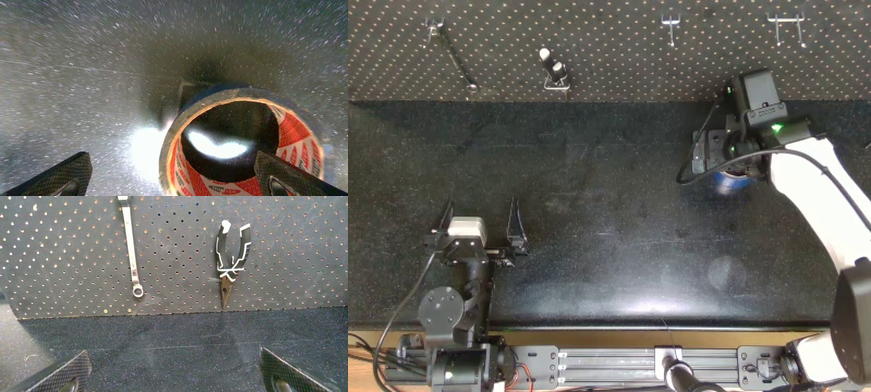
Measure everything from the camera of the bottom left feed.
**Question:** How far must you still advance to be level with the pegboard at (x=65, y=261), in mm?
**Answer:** 244 millimetres

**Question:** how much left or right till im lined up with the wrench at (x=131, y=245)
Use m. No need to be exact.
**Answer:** Left: 0.08 metres

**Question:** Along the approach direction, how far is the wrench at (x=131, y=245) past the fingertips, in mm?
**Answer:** 238 millimetres

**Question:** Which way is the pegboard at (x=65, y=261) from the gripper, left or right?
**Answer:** Left

